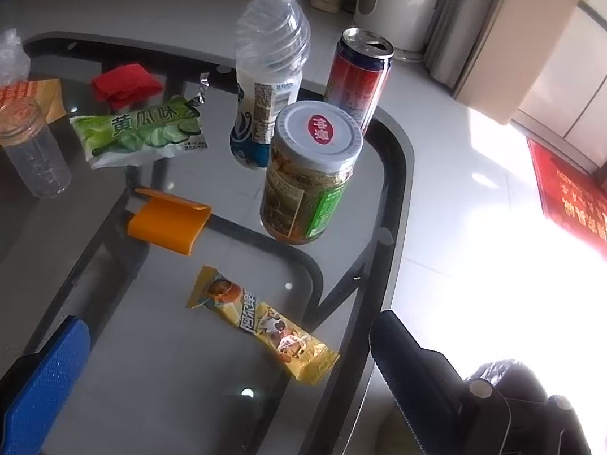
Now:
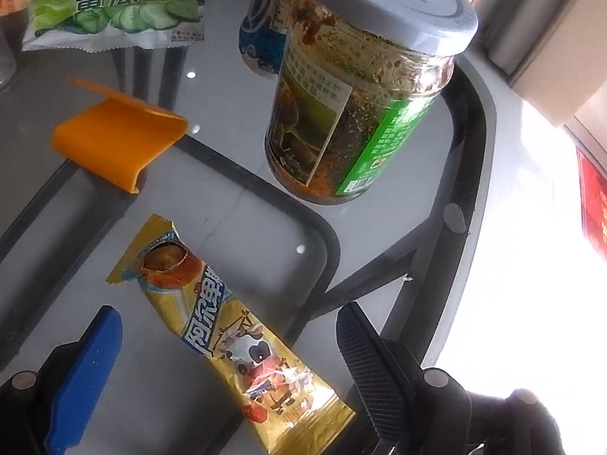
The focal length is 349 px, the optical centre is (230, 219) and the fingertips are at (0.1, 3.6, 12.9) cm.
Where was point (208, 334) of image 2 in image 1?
[252, 321]
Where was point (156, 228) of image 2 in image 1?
[209, 273]
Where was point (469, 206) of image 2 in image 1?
[394, 225]
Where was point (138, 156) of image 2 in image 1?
[189, 233]
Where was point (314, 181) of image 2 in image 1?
[292, 233]
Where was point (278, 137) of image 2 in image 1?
[269, 212]
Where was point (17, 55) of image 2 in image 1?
[71, 166]
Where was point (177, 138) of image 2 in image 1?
[206, 218]
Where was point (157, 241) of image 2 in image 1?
[213, 280]
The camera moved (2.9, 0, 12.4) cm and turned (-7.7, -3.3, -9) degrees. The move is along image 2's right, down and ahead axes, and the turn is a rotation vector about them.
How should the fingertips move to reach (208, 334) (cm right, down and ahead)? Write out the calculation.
Match in image 1: (252, 321)
Lens distortion: small
With the camera's turn undone = (252, 321) rotated by (7.7, 3.3, 9) degrees = (259, 276)
Parallax in y = 276 - 334 = -58 px
Pixels from centre = 276 - 219 = 57 px
Depth = (focal length * move down - pixels from centre * move ahead) / parallax = (349 * 0 - 57 * 12.4) / (-58) = (0 - 706.8) / (-58) = -706.8 / (-58) = 12.2 cm
Right of the camera ≈ -0.8 cm
Down from the camera ≈ 4.2 cm
From the fingertips = (right, down, depth) - fingertips = (-0.8, 4.2, 12.2) - (0.1, 3.6, 12.9) = (-0.9, 0.6, -0.7) cm
Between the fingers? yes
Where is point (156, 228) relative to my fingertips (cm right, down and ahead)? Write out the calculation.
Match in image 1: (209, 273)
Lens distortion: small
With the camera's turn undone = (209, 273) rotated by (7.7, 3.3, 9) degrees = (225, 223)
Parallax in x = 225 - 156 = 69 px
Pixels from centre = 225 - 230 = -5 px
Depth = (focal length * move right - pixels from centre * move ahead) / parallax = (349 * 2.9 - (-5) * 12.4) / 69 = (1012.1 - (-62)) / 69 = 1074.1 / 69 = 15.6 cm
Right of the camera = (x - centre x) * depth / focal length = (156 - 230) * 15.6 / 349 = -3.3 cm
Down from the camera = (y - centre y) * depth / focal length = (228 - 219) * 15.6 / 349 = 0.4 cm
From the fingertips = (right, down, depth) - fingertips = (-3.3, 0.4, 15.6) - (0.1, 3.6, 12.9) = (-3.4, -3.2, 2.7) cm
Between the fingers? no
